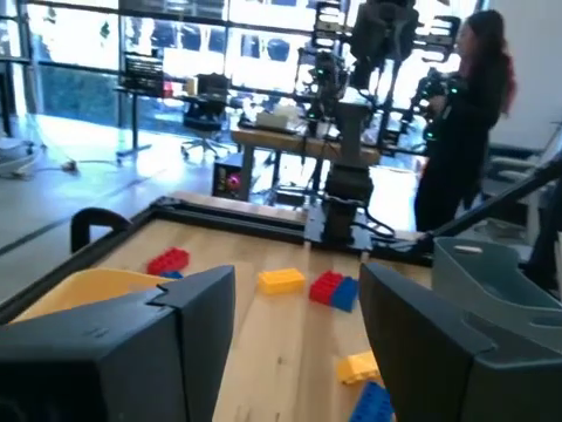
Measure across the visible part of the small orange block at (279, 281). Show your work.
Real span ~ 6.9 cm
Endpoints: (259, 284), (304, 278)
Span in pixels = sqrt((304 - 259)**2 + (284 - 278)**2) = 45 px
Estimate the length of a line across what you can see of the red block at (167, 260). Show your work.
Real span ~ 6.5 cm
Endpoints: (148, 265), (189, 256)
Span in pixels = sqrt((189 - 148)**2 + (265 - 256)**2) = 42 px
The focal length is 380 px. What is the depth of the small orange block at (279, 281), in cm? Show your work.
Distance = focal length * real span / span in pixels = 380 * 6.9 / 45 = 58.3 cm
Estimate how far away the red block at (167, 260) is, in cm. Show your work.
Distance = focal length * real span / span in pixels = 380 * 6.5 / 42 = 58.8 cm
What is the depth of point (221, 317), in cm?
8.7
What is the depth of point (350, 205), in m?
0.69
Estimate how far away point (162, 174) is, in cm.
381.0
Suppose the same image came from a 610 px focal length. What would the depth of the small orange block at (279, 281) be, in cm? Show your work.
Distance = focal length * real span / span in pixels = 610 * 6.9 / 45 = 93.5 cm
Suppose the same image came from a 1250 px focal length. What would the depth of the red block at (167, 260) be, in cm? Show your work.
Distance = focal length * real span / span in pixels = 1250 * 6.5 / 42 = 193.5 cm
